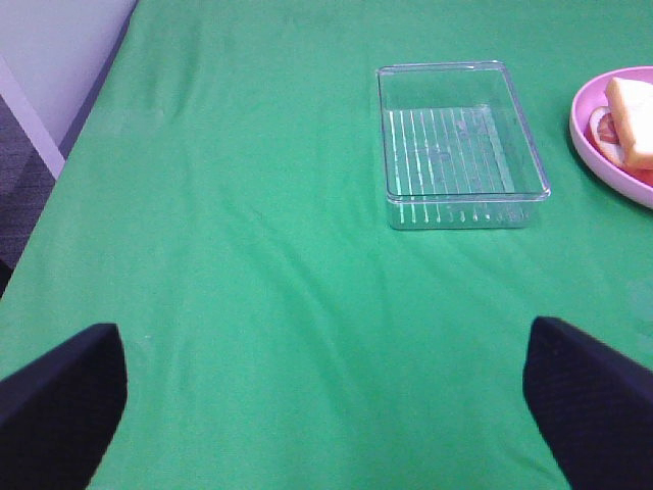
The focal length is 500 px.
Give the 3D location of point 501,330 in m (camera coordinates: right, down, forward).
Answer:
(0.136, 0.082, 0.388)

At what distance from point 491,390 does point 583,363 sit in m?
0.284

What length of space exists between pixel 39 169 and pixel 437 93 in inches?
61.09

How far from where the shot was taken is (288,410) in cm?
35.5

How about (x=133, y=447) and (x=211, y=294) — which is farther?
(x=211, y=294)

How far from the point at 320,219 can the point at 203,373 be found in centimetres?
16.9

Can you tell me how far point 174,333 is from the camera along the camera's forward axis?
398 mm

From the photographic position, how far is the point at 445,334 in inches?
15.23

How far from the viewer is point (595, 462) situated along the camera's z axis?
0.313 ft

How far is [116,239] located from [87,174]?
10.2 centimetres

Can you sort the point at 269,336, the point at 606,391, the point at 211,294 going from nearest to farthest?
the point at 606,391 → the point at 269,336 → the point at 211,294

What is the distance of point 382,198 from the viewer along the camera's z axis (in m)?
0.479

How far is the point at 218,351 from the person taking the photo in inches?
15.21

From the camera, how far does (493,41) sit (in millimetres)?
645

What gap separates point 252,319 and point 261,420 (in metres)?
0.080

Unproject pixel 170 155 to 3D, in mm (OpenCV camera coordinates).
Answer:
(-162, -70, 532)

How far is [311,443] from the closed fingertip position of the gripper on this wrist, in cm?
24.9

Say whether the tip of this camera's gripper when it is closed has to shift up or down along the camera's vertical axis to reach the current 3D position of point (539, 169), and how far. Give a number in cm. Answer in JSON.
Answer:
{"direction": "up", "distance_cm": 7.6}

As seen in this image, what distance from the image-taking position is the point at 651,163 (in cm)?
45.1

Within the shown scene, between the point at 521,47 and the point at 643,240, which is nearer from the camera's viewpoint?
the point at 643,240

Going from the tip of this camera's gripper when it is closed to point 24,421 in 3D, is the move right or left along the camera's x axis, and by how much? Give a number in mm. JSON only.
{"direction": "left", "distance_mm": 49}

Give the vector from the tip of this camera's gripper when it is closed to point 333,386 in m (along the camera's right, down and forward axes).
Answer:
(0.006, 0.087, 0.244)

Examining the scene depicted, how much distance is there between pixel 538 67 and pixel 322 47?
26.4cm

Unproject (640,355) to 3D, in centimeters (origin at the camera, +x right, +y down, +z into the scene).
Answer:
(23.0, 9.7, 37.0)

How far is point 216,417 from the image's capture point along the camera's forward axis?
0.355 m

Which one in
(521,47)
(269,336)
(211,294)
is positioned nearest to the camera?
(269,336)

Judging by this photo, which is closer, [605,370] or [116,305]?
[605,370]
